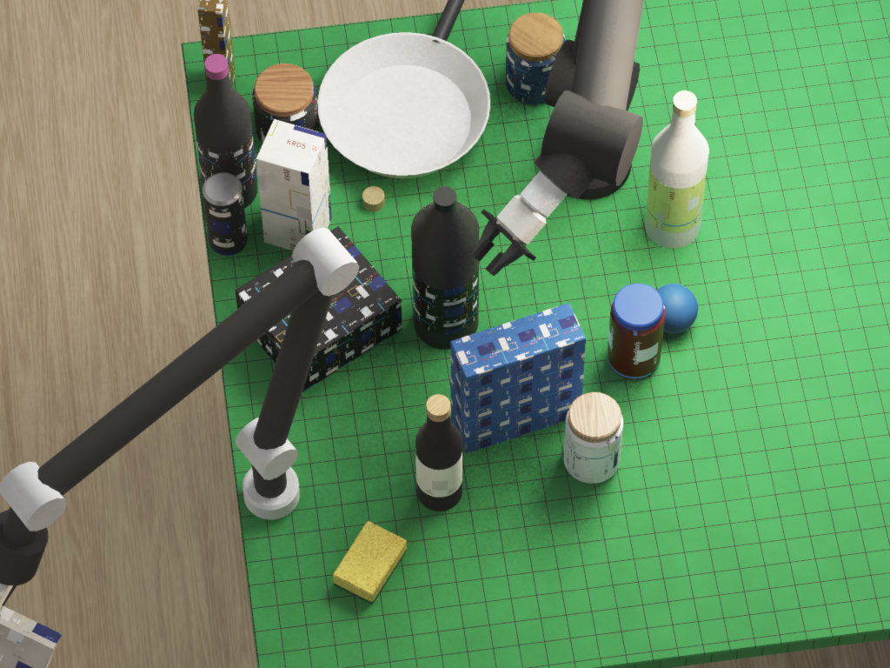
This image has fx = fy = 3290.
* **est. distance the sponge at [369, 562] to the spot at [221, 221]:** 0.52 meters
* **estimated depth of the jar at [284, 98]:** 4.50 meters
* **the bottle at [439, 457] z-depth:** 4.17 meters
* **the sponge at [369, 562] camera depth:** 4.22 meters
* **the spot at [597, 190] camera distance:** 4.51 meters
